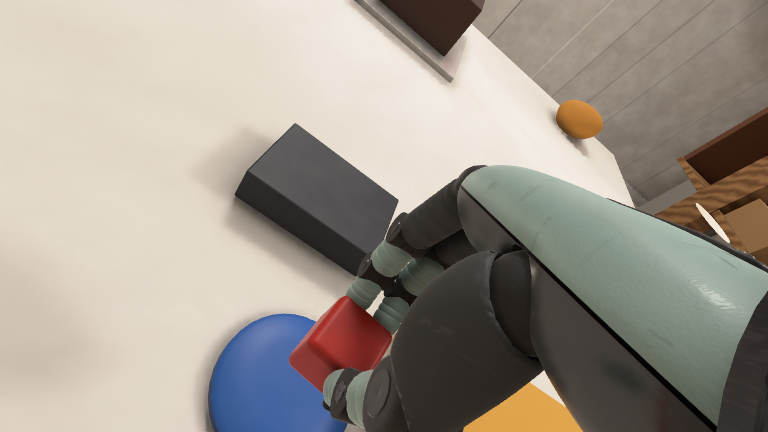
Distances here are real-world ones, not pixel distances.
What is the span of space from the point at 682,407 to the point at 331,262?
307 mm

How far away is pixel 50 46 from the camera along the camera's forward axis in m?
0.297

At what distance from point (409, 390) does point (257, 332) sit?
19.7 centimetres

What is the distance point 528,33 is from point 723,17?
1.537m

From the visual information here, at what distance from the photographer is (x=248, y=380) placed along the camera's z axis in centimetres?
23.4

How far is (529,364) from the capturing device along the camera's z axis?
7.3 cm

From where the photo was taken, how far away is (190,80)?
36.2cm

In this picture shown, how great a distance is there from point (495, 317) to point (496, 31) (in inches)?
162.74

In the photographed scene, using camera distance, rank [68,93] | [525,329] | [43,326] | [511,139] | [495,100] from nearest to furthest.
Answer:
[525,329]
[43,326]
[68,93]
[511,139]
[495,100]

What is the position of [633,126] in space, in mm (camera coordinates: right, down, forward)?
(2584, -927, 3842)

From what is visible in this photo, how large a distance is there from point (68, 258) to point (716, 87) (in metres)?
4.754

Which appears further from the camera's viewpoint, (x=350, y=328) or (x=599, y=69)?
(x=599, y=69)

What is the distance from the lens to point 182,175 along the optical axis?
0.301 meters

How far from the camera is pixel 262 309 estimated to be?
278mm

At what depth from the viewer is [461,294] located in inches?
3.05

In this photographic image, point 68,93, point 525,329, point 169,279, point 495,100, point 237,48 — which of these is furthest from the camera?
point 495,100

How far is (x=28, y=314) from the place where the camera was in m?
0.202

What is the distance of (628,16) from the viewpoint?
3285 millimetres

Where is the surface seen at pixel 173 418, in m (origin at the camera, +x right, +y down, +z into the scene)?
(-0.121, 0.116, 0.213)

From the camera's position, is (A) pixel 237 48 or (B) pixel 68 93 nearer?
(B) pixel 68 93

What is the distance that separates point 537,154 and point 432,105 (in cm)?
31.8

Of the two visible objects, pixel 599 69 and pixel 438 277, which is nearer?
pixel 438 277

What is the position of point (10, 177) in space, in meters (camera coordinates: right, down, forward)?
(-0.234, -0.024, 0.232)
